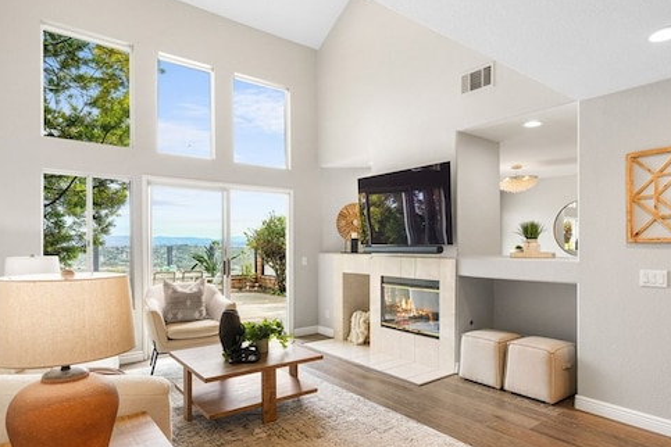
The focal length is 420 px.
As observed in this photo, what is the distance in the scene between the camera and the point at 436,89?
460 cm

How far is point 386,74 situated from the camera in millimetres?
5295

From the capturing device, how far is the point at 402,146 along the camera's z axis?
4.99m

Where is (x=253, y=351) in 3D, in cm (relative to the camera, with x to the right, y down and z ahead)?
(-61, 98, 326)

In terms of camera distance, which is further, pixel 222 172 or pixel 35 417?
pixel 222 172

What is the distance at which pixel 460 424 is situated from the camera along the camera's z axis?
298cm

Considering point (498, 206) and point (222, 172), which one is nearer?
point (498, 206)

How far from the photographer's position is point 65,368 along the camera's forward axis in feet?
5.27

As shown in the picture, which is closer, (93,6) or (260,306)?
(93,6)

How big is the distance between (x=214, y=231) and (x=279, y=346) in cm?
236

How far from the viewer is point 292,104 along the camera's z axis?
6.42 meters

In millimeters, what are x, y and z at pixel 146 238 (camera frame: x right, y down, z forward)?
(-2167, 182, 5142)

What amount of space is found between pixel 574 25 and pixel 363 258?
12.4 ft

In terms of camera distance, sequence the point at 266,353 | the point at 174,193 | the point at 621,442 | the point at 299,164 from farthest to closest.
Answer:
the point at 299,164
the point at 174,193
the point at 266,353
the point at 621,442

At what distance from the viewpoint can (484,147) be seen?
4.63 metres

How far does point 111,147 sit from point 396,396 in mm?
4060

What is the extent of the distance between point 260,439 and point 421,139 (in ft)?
11.2

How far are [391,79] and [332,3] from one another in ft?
5.48

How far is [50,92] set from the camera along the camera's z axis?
16.1 ft

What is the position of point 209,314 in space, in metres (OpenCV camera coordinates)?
(-1.38, 1.02, 4.80)

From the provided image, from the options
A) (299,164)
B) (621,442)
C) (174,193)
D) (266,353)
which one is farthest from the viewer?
(299,164)

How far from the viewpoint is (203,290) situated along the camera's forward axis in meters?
4.84

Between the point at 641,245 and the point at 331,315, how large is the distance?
13.7 ft
